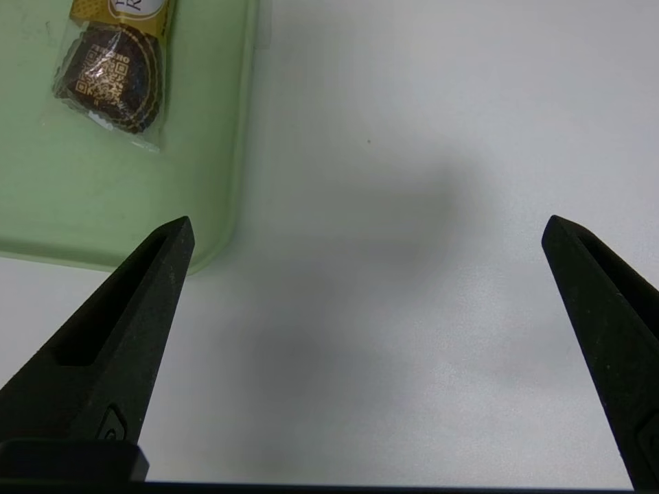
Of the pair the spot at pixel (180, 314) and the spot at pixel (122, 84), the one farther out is the spot at pixel (180, 314).
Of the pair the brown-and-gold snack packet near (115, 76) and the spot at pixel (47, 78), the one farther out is the spot at pixel (47, 78).
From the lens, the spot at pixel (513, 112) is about 20cm away.
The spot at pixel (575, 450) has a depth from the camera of 20cm.
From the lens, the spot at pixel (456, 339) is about 20cm away.
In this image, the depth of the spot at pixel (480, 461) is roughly 21cm.
